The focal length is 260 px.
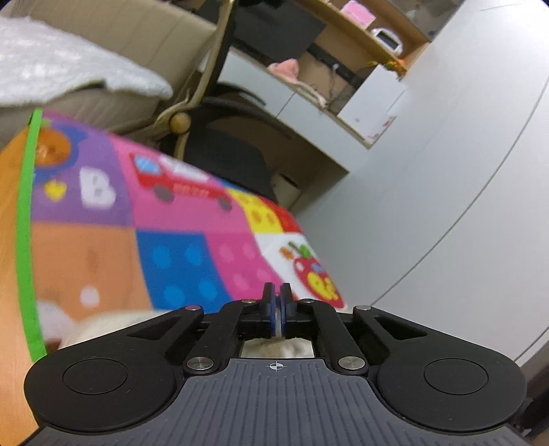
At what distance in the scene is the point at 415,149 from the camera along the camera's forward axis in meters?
0.833

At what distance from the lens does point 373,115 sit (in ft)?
3.858

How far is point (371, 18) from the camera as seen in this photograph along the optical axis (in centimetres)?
109.5

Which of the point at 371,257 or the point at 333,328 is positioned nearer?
the point at 333,328

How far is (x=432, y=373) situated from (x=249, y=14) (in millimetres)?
1676

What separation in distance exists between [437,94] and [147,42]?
129.0cm

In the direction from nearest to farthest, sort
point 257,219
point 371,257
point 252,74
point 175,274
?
point 175,274
point 257,219
point 371,257
point 252,74

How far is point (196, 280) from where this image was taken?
0.235 m

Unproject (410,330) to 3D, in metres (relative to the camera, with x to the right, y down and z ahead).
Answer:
(0.046, 0.035, 0.073)

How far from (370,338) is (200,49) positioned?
1.198 metres

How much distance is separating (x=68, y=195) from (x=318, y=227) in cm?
114.6

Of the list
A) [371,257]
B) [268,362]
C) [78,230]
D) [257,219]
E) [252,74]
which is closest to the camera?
[268,362]

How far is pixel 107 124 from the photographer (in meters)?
0.605

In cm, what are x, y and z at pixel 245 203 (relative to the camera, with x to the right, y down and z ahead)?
(-4.6, -3.5, 39.3)

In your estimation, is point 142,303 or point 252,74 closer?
point 142,303

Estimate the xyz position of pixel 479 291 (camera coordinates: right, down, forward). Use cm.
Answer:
(42.7, 13.7, 39.3)

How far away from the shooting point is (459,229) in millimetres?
516

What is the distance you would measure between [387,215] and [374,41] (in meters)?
1.109

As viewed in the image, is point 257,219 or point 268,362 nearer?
point 268,362

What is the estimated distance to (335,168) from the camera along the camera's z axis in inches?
55.07

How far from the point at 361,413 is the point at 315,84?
5.709ft

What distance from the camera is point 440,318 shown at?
0.458 meters

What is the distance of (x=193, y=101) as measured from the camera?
0.550 m
